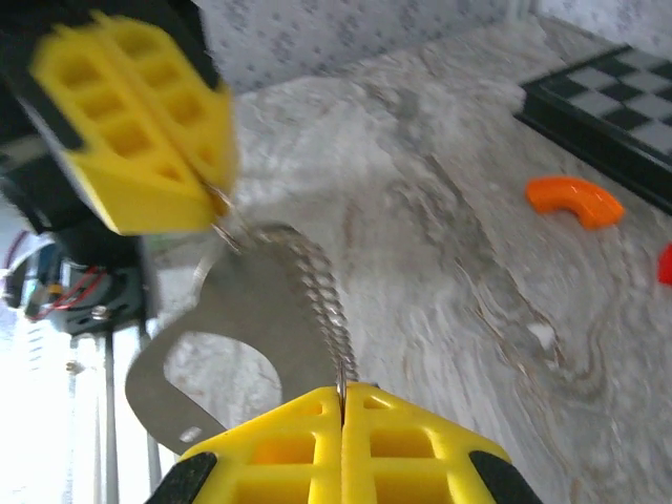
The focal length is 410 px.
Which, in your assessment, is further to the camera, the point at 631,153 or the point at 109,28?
the point at 631,153

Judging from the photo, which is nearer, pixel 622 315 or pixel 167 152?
pixel 167 152

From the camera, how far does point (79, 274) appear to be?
0.41m

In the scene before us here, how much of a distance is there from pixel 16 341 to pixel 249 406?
9.37 inches

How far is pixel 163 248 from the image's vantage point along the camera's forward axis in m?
0.43

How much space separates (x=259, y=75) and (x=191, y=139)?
0.62 metres

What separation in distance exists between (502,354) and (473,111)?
13.85 inches

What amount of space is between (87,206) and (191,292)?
11.6 cm

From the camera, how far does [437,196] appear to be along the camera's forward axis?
44.0 cm

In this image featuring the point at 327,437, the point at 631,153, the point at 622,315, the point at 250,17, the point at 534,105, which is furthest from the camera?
the point at 250,17

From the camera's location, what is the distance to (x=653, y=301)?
333 mm

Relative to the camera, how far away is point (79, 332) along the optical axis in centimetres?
36.7

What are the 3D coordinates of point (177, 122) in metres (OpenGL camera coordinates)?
(-0.049, 0.040, -0.124)

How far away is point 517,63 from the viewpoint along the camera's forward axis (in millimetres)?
615

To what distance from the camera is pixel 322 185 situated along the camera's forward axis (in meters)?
0.47

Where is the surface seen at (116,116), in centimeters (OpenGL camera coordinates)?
(-6.2, 3.8, -11.3)

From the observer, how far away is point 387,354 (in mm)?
328

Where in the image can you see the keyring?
(247,315)
